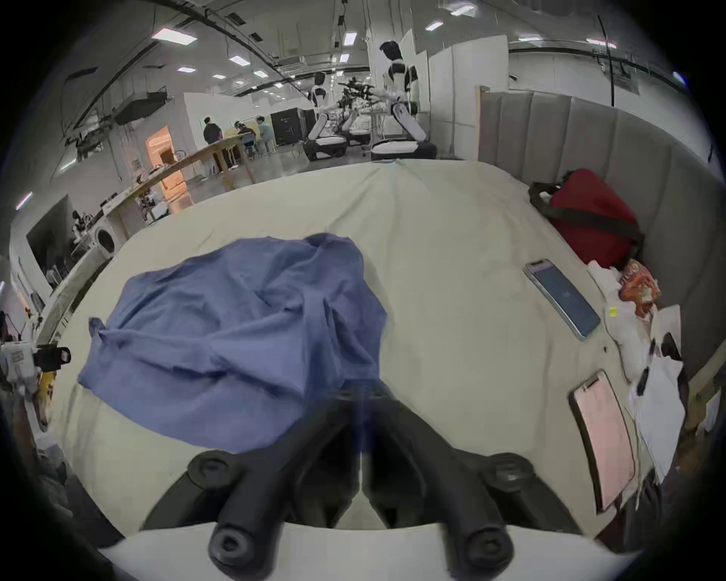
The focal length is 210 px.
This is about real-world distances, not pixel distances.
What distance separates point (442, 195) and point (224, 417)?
572mm

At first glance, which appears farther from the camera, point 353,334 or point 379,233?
point 379,233

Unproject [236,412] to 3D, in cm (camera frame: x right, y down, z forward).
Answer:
(-11.0, 10.5, 14.6)

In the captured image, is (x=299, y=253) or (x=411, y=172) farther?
(x=411, y=172)

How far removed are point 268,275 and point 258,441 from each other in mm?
205

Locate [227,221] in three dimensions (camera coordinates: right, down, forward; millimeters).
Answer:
(-386, -196, 511)

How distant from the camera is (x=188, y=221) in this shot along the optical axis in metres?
0.629

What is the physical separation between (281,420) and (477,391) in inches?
6.75

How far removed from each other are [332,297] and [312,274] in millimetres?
54

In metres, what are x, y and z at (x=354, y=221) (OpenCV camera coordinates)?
(-0.017, -0.132, 0.397)

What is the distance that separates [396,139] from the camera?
6.630ft

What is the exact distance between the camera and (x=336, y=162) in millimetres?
2914

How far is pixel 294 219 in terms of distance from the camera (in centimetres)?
44.2

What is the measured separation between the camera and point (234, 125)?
3.977 metres

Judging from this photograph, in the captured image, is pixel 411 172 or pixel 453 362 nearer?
pixel 453 362

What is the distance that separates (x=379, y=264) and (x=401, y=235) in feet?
0.285

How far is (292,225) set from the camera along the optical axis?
0.421 m

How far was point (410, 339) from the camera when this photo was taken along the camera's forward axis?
210 millimetres

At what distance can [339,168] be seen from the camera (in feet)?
2.595

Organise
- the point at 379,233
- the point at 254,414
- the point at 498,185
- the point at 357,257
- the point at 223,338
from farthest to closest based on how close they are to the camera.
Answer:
the point at 498,185 → the point at 379,233 → the point at 357,257 → the point at 223,338 → the point at 254,414

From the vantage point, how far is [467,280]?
260mm

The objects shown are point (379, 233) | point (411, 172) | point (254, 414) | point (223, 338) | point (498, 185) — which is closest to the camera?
point (254, 414)

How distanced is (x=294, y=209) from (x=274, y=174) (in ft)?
11.067
